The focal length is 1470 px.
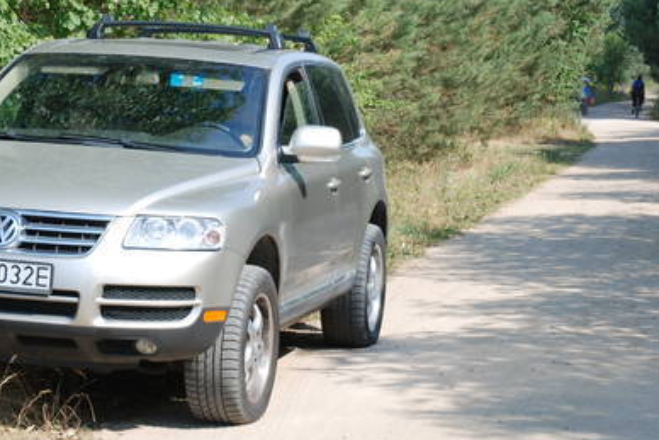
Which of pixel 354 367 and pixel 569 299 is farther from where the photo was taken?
pixel 569 299

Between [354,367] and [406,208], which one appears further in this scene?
[406,208]

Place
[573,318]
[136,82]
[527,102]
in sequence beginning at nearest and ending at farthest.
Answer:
[136,82] < [573,318] < [527,102]

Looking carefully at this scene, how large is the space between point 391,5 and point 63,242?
1728 cm

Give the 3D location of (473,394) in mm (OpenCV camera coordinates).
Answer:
(781, 951, 8183)

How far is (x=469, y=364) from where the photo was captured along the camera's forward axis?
905 centimetres

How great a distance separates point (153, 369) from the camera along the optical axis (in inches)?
280

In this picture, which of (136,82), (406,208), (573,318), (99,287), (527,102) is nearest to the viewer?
(99,287)

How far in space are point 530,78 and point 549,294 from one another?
2575 cm

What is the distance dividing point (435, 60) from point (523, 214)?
28.4 ft

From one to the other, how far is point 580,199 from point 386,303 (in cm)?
999

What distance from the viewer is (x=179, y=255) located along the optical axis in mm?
6818

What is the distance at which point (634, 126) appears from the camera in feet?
178

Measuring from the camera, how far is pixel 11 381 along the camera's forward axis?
25.3 feet

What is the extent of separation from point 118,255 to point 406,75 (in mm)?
17490

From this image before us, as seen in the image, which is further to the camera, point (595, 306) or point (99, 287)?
point (595, 306)

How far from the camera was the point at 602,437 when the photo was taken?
7247 mm

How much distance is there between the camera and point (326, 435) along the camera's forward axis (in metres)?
7.21

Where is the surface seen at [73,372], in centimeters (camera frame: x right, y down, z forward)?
(-144, 86, 830)

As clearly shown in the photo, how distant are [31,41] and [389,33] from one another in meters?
12.0

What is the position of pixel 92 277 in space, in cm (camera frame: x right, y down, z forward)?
(-107, 26, 665)

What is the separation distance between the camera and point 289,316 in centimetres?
799

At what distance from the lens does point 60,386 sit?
7950mm
